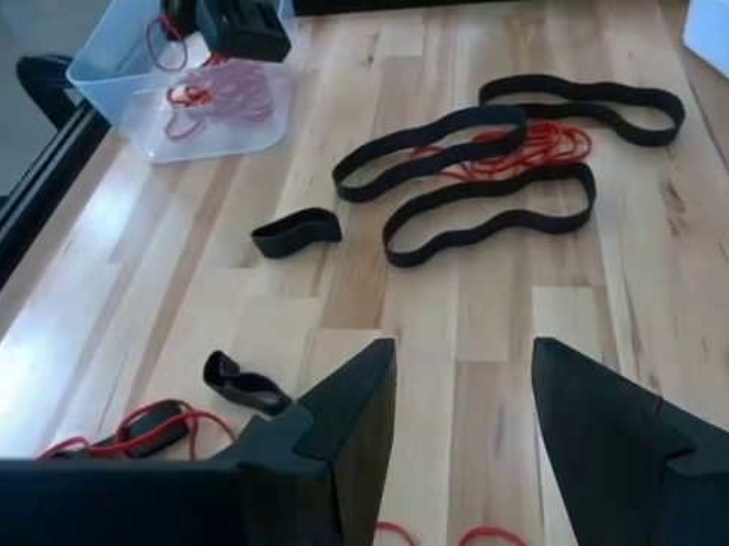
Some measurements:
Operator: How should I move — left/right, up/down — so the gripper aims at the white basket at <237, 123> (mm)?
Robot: Left: 152mm, up: 38mm
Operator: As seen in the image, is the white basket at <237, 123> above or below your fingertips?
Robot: Above
